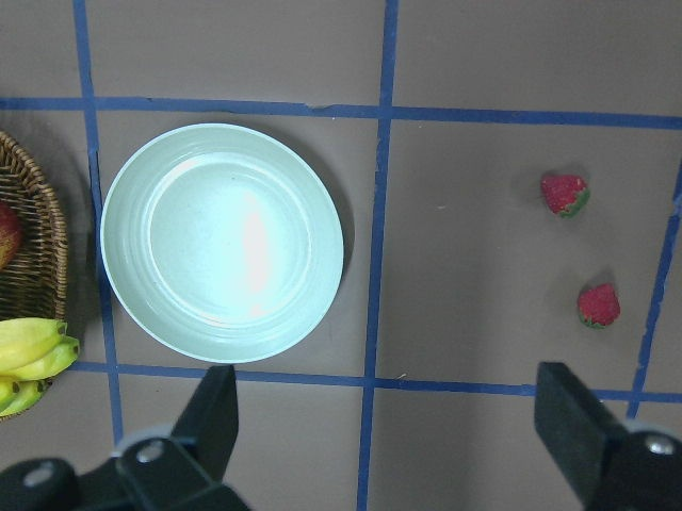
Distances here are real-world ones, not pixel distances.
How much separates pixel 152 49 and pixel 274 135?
0.114 meters

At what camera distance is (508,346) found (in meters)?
0.436

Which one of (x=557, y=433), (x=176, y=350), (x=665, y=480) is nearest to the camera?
(x=665, y=480)

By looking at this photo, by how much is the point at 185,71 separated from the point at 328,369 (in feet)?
0.908

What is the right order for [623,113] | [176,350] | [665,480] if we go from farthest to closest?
1. [176,350]
2. [623,113]
3. [665,480]

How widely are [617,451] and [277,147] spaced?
0.316 meters

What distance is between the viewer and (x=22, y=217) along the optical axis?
16.31 inches

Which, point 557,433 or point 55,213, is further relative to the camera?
point 55,213

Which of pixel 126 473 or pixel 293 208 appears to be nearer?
pixel 126 473

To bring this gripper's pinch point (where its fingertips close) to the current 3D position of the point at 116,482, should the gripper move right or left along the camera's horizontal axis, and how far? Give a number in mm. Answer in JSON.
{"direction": "left", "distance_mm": 55}

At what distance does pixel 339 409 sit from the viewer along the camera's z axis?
460mm

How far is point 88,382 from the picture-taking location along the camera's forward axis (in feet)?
1.524

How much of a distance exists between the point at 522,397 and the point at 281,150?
0.301 metres

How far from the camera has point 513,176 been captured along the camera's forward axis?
397 mm

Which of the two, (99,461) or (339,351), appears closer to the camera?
(339,351)

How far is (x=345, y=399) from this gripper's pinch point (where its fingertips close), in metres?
0.313

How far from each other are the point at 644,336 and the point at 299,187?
32.0 cm

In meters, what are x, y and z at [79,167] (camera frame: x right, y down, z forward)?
(-0.224, -0.072, 0.413)

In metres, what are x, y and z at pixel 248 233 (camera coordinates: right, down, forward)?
(-0.084, -0.017, 0.413)

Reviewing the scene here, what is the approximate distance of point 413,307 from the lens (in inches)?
16.93

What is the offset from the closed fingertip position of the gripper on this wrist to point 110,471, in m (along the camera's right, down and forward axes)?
(-0.059, 0.004, -0.061)

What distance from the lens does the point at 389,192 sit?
0.405 metres

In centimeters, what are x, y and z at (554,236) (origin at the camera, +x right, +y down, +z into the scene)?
(16.8, -1.4, 40.9)

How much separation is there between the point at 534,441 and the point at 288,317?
25.5 centimetres

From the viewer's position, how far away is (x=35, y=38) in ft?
1.276

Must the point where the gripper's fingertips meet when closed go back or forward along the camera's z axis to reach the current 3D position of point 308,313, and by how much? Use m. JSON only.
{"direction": "forward", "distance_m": 0.256}

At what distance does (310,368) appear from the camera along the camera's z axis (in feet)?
1.476
